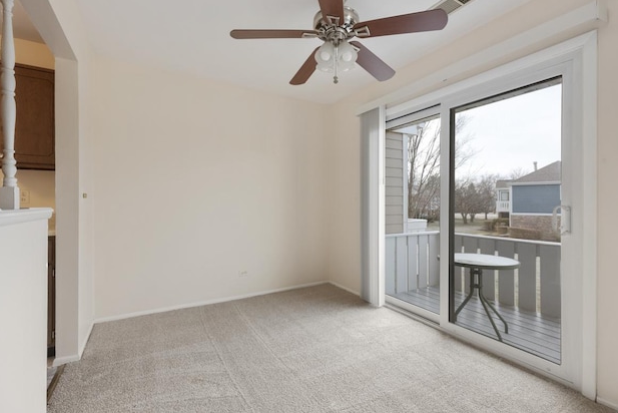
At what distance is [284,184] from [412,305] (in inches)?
84.9

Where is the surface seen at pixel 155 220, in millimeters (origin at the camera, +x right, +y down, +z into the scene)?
(-1667, 147, 3237)

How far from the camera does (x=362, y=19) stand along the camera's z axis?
92.6 inches

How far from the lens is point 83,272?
8.15ft

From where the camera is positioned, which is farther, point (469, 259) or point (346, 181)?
point (346, 181)

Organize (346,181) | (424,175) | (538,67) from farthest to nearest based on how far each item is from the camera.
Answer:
1. (346,181)
2. (424,175)
3. (538,67)

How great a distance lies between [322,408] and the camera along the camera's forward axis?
1.76 m

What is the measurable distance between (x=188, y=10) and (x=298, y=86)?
5.39ft

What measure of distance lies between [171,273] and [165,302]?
32cm

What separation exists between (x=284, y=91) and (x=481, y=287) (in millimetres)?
3120

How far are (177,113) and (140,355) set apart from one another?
7.93 feet

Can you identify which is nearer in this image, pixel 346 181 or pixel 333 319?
pixel 333 319

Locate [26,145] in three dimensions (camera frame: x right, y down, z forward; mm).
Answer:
(-2352, -506, 2482)

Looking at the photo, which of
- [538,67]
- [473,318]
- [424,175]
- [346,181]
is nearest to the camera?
[538,67]

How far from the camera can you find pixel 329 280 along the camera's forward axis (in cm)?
439

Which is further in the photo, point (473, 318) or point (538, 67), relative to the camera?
point (473, 318)

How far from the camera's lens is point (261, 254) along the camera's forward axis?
12.7 ft

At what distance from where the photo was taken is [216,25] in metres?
2.40

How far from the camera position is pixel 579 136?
6.06 ft

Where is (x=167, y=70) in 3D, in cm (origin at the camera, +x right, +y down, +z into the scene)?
(-154, -148, 323)

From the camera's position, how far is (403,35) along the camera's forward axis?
252 centimetres

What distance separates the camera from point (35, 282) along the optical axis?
52.7 inches

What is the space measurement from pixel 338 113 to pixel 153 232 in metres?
2.80
